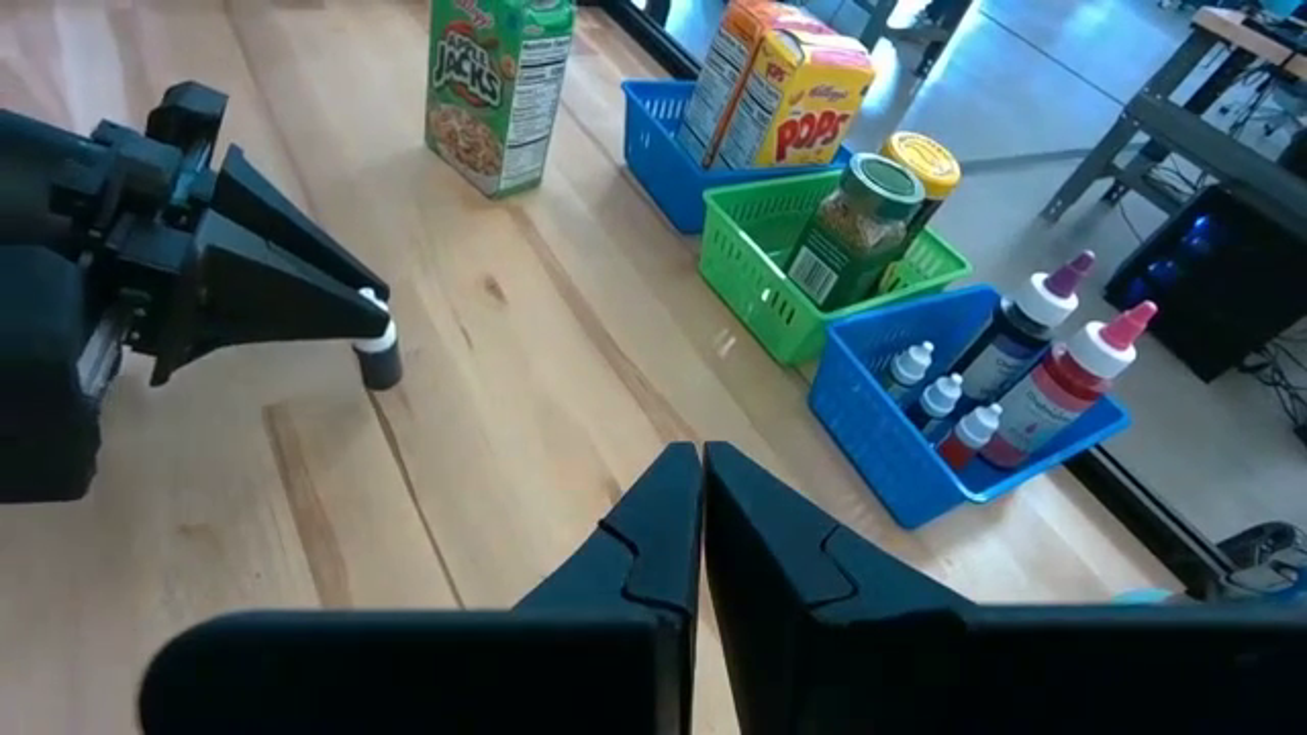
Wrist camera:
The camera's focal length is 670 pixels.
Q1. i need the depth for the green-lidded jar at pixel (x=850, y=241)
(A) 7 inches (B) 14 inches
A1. B

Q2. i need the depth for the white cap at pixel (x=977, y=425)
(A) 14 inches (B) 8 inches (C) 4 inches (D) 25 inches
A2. A

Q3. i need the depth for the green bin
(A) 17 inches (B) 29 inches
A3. A

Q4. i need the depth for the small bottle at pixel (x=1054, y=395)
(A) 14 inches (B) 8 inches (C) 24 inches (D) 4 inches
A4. A

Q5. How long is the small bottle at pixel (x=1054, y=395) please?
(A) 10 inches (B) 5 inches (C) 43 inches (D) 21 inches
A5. B

